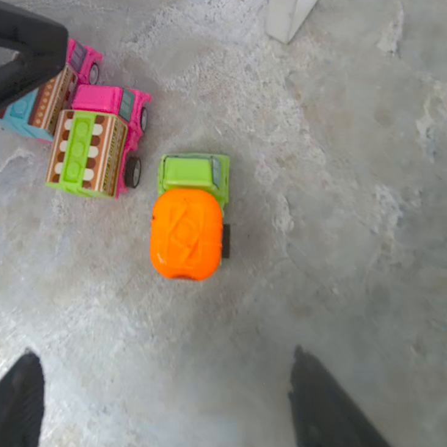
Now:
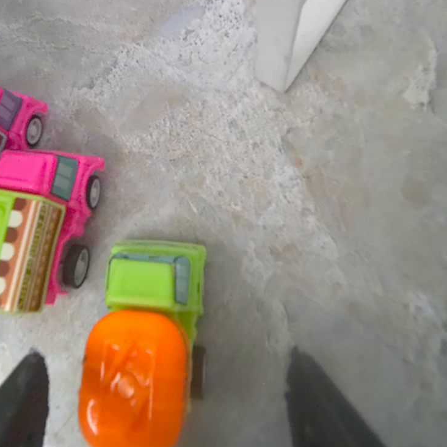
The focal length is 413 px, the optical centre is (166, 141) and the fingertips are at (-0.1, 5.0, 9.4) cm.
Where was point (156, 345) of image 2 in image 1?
[203, 208]
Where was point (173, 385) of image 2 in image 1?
[215, 232]
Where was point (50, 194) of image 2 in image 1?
[118, 114]
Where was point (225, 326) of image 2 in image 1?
[243, 213]
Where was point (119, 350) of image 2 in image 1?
[178, 210]
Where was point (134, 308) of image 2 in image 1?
[185, 186]
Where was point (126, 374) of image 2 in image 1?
[183, 224]
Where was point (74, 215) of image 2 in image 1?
[132, 133]
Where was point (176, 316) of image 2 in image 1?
[215, 193]
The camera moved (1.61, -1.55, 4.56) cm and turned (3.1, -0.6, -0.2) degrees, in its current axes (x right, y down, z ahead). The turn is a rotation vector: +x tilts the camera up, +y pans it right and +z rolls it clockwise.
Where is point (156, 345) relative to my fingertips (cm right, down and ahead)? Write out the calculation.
Same point in image 1: (203, 208)
Lens distortion: small
Without the rotation = (203, 208) rotated by (-3.1, 0.6, 0.2) degrees = (207, 231)
Disparity in y = 231 - 345 = -114 px
Pixels from centre = 231 - 141 = 90 px
Depth = (focal length × move down - pixels from centre × move ahead) / disparity = (413 × (-1.55) - 90 × 4.56) / (-114) = (-640.15 - 410.4) / (-114) = -1050.55 / (-114) = 9.2 cm
Right of the camera ≈ -0.2 cm
Down from the camera ≈ 4.3 cm
From the fingertips = (right, down, depth) - fingertips = (-0.2, 4.3, 9.2) - (-0.1, 5.0, 9.4) = (-0.1, -0.7, -0.2) cm
Between the fingers? yes
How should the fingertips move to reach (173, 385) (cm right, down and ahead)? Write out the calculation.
Same point in image 1: (215, 232)
Lens distortion: small
Without the rotation = (215, 232) rotated by (-3.1, 0.6, 0.2) degrees = (220, 256)
Disparity in y = 256 - 385 = -129 px
Pixels from centre = 256 - 141 = 115 px
Depth = (focal length × move down - pixels from centre × move ahead) / disparity = (413 × (-1.55) - 115 × 4.56) / (-129) = (-640.15 - 524.4) / (-129) = -1164.55 / (-129) = 9.0 cm
Right of the camera ≈ 0.2 cm
Down from the camera ≈ 5.0 cm
From the fingertips = (right, down, depth) - fingertips = (0.2, 5.0, 9.0) - (-0.1, 5.0, 9.4) = (0.3, 0.0, -0.4) cm
Between the fingers? yes
